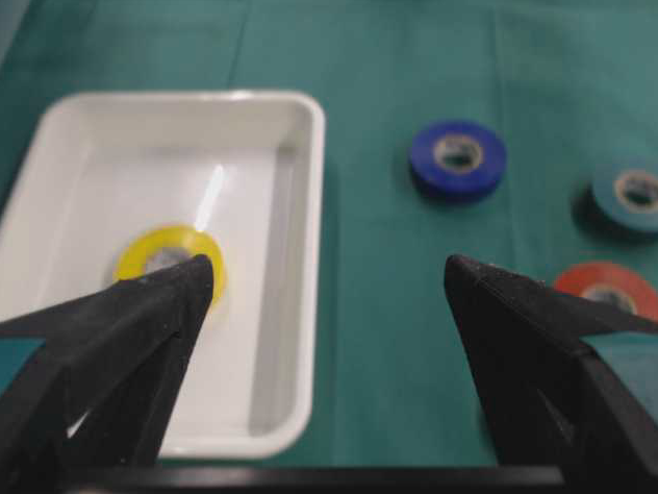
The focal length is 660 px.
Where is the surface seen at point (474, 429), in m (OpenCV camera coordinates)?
(0.090, 0.113, 0.412)

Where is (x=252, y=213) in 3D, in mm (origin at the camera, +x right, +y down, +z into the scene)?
(-59, -26, 511)

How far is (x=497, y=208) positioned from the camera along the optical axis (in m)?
0.508

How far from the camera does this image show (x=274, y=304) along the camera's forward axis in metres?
0.464

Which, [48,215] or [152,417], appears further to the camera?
[48,215]

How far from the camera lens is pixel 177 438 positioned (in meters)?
0.375

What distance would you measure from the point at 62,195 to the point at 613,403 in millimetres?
500

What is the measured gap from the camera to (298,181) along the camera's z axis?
51.0 cm

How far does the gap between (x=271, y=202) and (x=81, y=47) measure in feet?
0.898

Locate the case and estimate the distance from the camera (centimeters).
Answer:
[299,205], 49.0 centimeters

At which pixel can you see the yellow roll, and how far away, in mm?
(163, 248), 467 mm

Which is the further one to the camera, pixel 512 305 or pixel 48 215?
pixel 48 215

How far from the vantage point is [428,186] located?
1.661ft

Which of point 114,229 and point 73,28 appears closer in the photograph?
point 114,229

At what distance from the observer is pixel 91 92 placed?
23.41 inches

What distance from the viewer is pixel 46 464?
0.284 feet

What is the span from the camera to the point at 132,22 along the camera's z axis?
65.0cm

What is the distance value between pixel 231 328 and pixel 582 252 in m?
0.258

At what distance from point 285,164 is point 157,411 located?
16.51 inches
